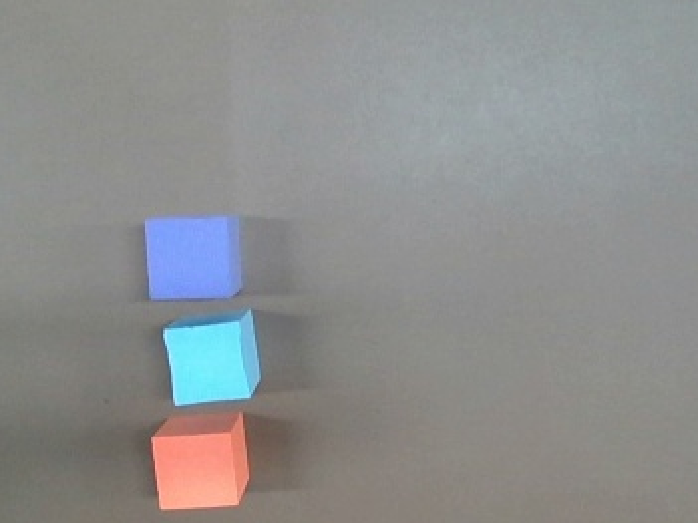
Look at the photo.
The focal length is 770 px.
Where along the depth axis is the surface at (695, 496), counting from the camera, in centimeters? A rough figure will do.
=> 64 centimetres
Where along the depth axis is the surface at (32, 400), counting from the camera, in centimeters? A rough figure will do.
=> 65 centimetres
Where along the depth axis is the surface at (490, 205), counting from the camera, in centimeters? A rough figure will do.
=> 62 centimetres
Where along the depth axis is the surface at (448, 205), counting from the camera, in centimeters? A rough figure will do.
=> 62 centimetres
Where along the depth axis is the surface at (512, 187), counting from the camera, in centimeters? A rough figure will do.
=> 62 centimetres
Where along the depth axis is the surface at (671, 319), counting from the camera, in centimeters? A rough figure will do.
=> 62 centimetres
